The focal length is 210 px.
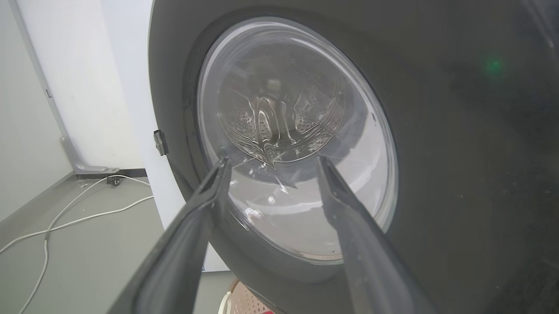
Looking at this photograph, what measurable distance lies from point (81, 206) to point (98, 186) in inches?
6.23

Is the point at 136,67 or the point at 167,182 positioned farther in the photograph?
the point at 167,182

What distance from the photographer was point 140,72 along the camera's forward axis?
368 millimetres

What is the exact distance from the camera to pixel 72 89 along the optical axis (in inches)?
35.96

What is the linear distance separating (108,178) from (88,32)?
0.673 meters

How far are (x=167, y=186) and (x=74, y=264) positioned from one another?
0.551 meters

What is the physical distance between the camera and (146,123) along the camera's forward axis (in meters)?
0.408

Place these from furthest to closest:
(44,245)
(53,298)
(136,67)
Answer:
(44,245), (53,298), (136,67)

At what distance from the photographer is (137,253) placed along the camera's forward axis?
2.329ft

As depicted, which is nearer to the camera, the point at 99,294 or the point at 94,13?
the point at 99,294

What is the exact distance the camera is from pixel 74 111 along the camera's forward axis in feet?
3.141

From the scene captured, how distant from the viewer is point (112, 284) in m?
0.608

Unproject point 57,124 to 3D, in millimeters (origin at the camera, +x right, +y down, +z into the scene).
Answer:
(-1043, -131, 967)

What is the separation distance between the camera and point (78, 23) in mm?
803

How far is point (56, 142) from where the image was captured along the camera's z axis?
0.967 metres

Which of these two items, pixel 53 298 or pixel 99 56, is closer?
pixel 53 298

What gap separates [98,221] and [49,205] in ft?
1.053

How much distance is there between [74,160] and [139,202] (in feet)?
1.482

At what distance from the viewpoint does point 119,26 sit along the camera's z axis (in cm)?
33.6

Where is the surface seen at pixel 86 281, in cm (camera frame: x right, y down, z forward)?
(-58.2, 39.5, 61.8)

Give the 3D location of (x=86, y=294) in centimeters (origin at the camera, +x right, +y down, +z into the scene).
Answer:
(-55.1, 41.2, 58.0)

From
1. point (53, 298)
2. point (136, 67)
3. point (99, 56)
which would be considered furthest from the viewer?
point (99, 56)

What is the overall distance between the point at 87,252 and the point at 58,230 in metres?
0.224
